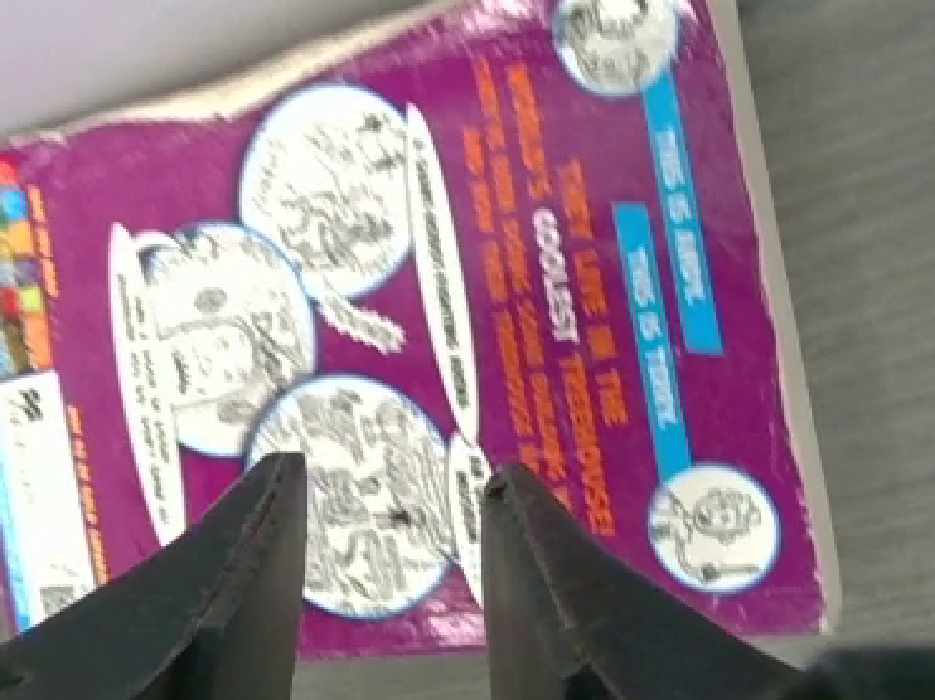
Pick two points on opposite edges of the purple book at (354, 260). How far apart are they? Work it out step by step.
True span ≈ 12.3 cm
Edge pixels: (313, 44), (428, 648)
Span in pixels = √((428 − 313)² + (648 − 44)²) = 615 px
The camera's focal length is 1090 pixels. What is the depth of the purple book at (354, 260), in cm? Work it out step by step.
Distance from the camera = focal length × true span / span in pixels = 1090 × 12.3 / 615 = 21.8 cm
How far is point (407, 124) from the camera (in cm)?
21.3
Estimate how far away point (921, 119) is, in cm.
20.0
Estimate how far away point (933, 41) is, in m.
0.199
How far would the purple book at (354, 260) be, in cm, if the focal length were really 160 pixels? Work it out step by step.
Distance from the camera = focal length × true span / span in pixels = 160 × 12.3 / 615 = 3.2 cm
